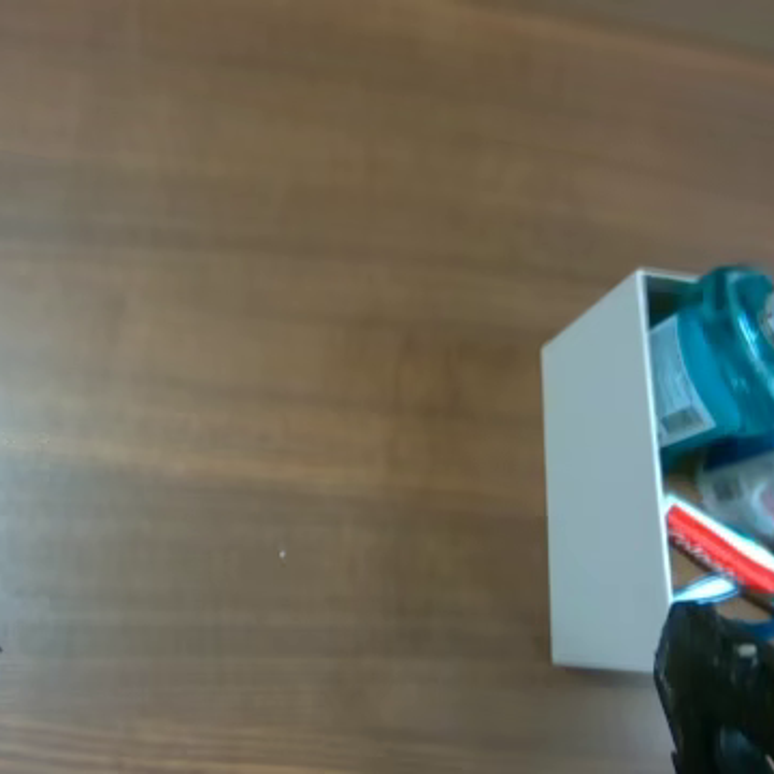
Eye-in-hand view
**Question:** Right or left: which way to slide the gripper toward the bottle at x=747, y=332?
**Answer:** Right.

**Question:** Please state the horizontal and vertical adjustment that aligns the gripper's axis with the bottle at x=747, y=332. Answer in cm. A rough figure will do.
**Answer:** Right 18 cm, down 4 cm.

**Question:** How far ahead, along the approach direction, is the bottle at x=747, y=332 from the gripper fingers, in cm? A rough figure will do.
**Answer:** 20 cm.

